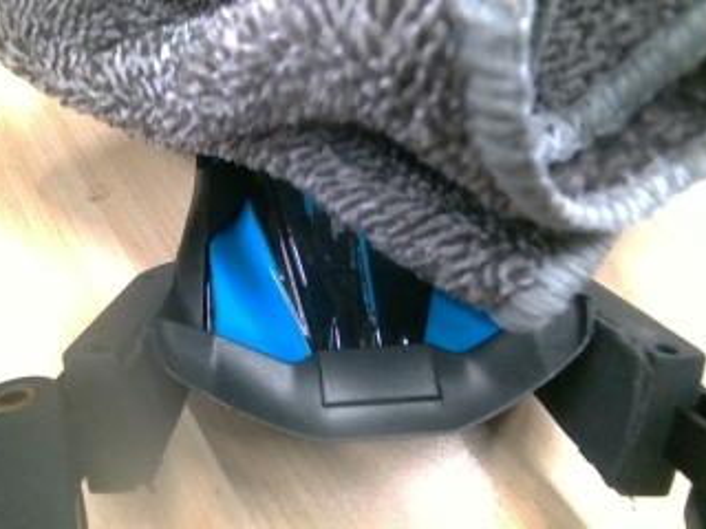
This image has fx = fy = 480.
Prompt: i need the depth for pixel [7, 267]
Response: Roughly 11.2 cm.

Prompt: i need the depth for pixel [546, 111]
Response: Roughly 7.1 cm.

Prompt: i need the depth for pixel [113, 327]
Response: Roughly 6.5 cm.

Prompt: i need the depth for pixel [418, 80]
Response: Roughly 6.1 cm.

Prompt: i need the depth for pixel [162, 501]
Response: Roughly 9.0 cm.

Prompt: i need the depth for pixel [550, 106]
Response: Roughly 7.1 cm.

